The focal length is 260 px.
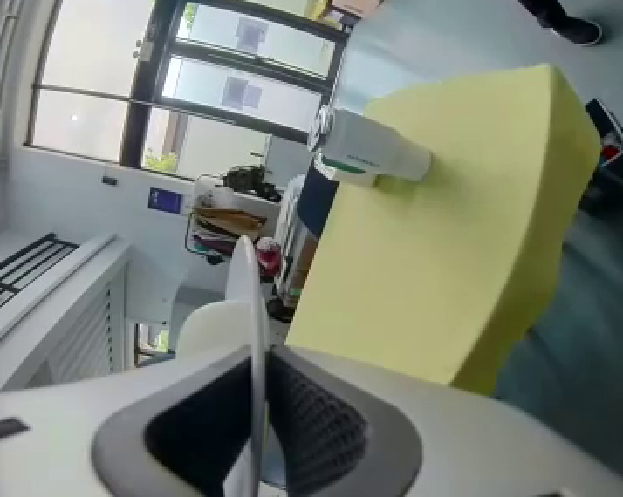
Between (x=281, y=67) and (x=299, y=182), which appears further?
(x=281, y=67)

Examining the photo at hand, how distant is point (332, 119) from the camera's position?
409mm

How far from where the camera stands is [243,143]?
329.1 cm

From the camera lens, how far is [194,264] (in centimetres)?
344.0

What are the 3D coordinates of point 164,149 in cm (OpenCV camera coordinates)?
(-198.1, -135.0, 307.9)

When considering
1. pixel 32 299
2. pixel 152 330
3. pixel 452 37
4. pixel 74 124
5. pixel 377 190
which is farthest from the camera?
pixel 152 330

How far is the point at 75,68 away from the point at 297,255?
399.5 cm

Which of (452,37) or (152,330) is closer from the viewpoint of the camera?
(452,37)

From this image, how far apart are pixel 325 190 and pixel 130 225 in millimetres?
3199

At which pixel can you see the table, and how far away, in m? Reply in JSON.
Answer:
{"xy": [449, 238], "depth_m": 0.422}

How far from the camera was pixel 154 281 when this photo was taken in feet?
11.165

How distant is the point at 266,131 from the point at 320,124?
3.209 meters

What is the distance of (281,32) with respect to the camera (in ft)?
9.197

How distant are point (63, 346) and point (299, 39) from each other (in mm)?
4786

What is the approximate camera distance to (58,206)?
2.641m

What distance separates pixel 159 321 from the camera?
3.678 meters

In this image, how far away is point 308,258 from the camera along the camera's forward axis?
8.158ft

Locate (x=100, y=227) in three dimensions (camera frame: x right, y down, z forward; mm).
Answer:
(-2877, -238, 2916)

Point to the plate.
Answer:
(259,304)
